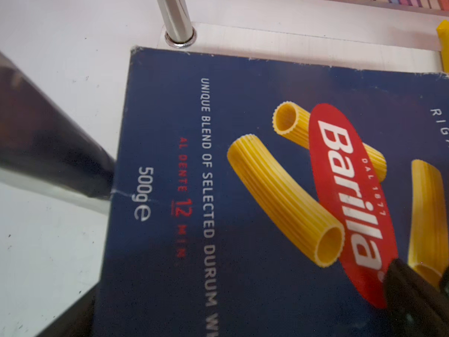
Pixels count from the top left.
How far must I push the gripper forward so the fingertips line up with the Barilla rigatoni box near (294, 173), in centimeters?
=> 2.9 centimeters
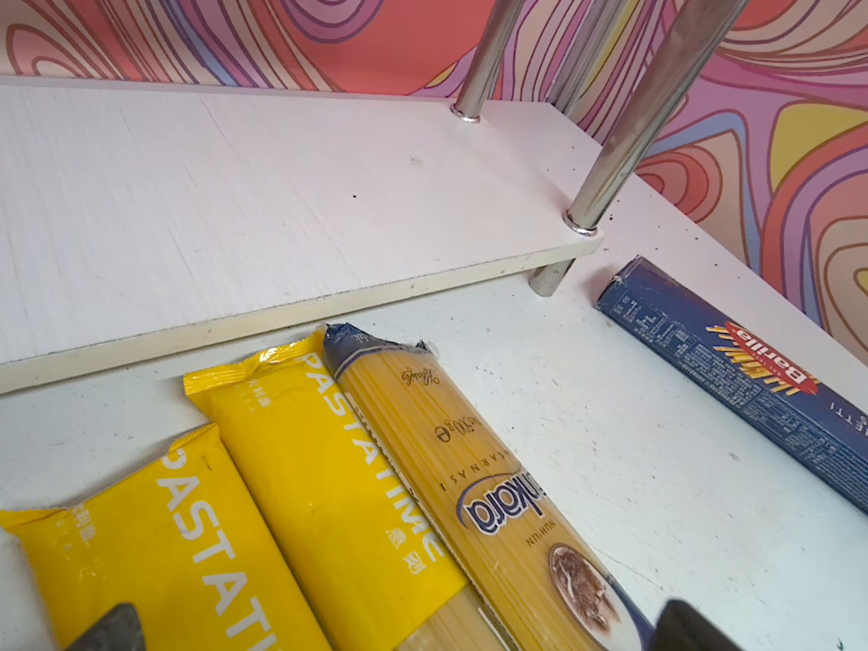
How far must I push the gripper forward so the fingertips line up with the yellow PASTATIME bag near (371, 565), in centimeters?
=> 10.0 centimeters
